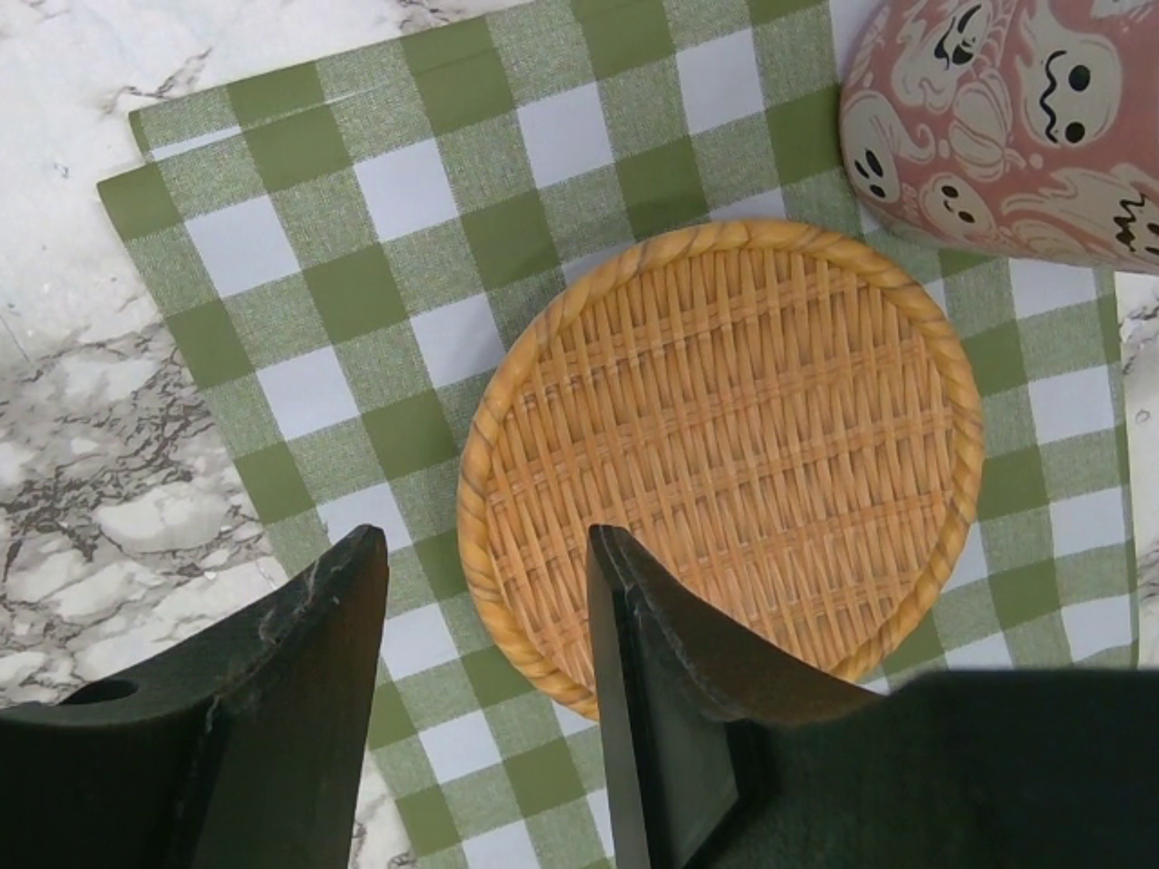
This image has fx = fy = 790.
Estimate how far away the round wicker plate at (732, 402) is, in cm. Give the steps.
Actual size ~ 17.4 cm
Edge pixels: (459, 500), (980, 421)
Size in the image = sqrt((980 - 459)**2 + (500 - 421)**2) = 527 px
Distance from the camera = focal length * actual size / size in the image = 790 * 17.4 / 527 = 26.1 cm
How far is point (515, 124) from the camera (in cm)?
23.0
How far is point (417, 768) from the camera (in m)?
0.291
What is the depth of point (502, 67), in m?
0.225
